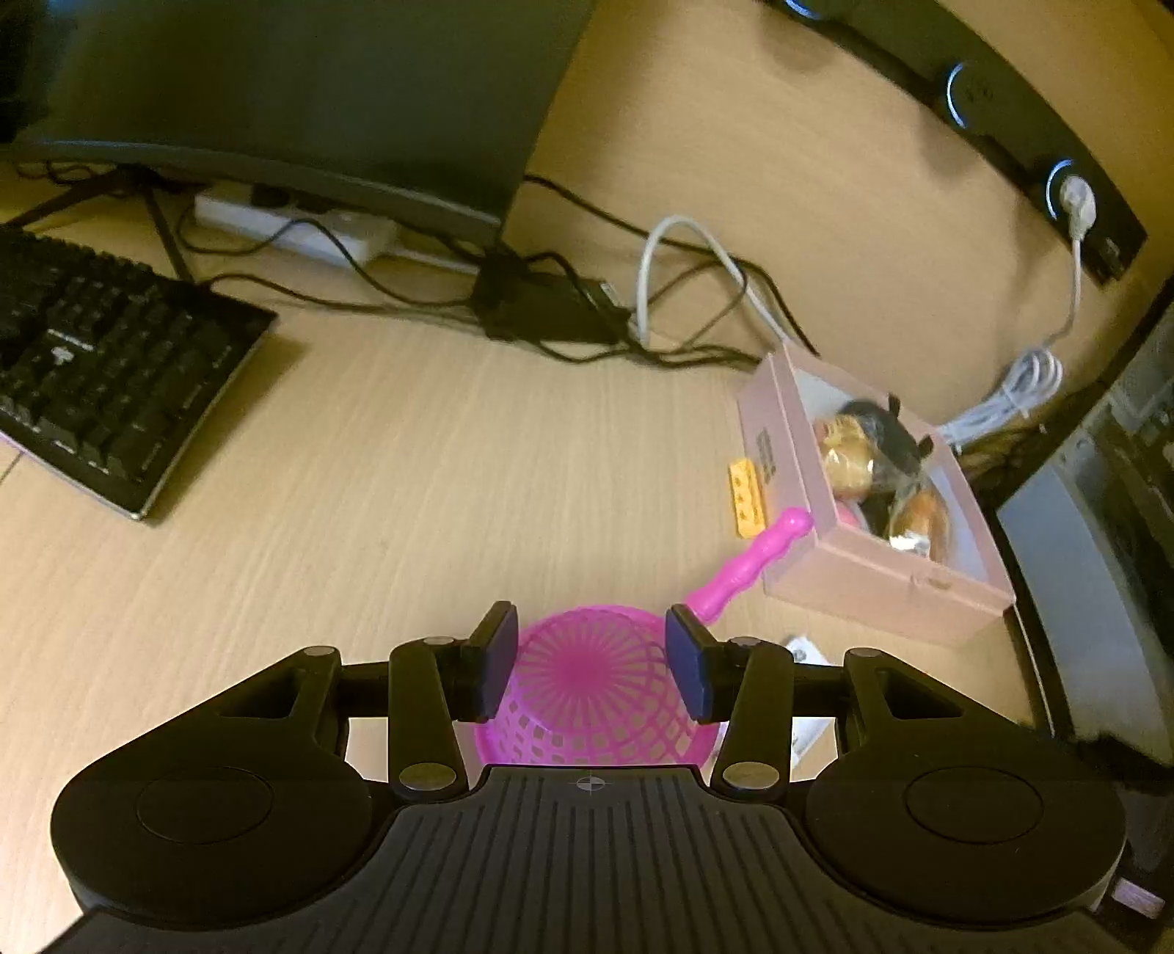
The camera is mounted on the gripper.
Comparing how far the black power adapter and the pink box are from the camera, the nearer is the pink box.
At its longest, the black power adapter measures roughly 11.8 cm.
